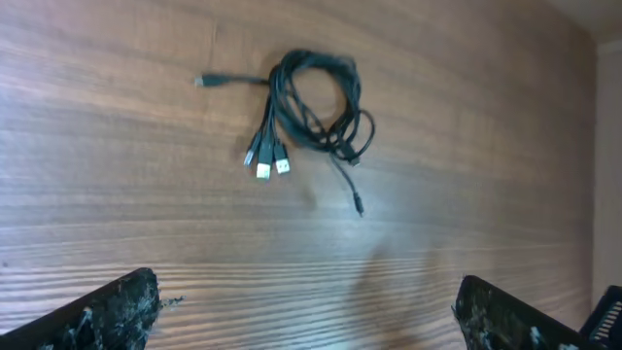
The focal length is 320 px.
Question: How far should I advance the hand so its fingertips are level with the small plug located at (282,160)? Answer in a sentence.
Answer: The approach depth from the fingertips to the small plug located at (282,160) is about 219 mm.

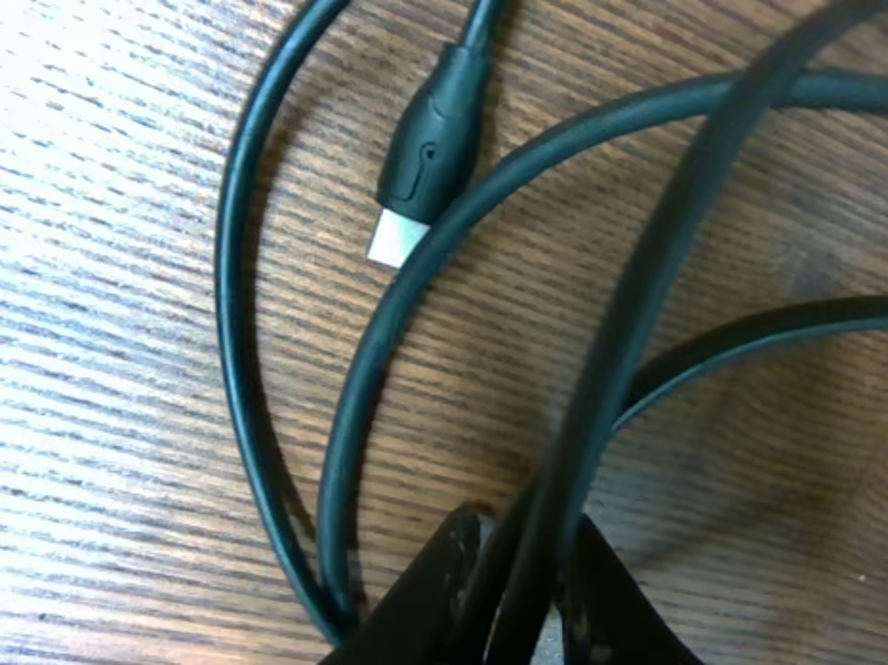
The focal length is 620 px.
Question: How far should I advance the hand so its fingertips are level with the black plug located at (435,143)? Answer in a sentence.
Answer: The approach depth from the fingertips to the black plug located at (435,143) is about 8 mm.

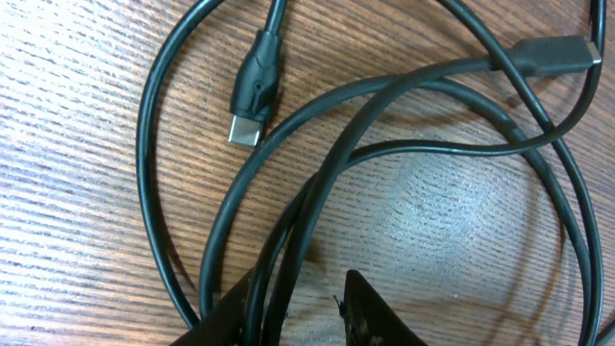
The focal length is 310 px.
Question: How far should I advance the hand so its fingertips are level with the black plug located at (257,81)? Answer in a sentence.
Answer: The approach depth from the fingertips to the black plug located at (257,81) is about 9 mm.

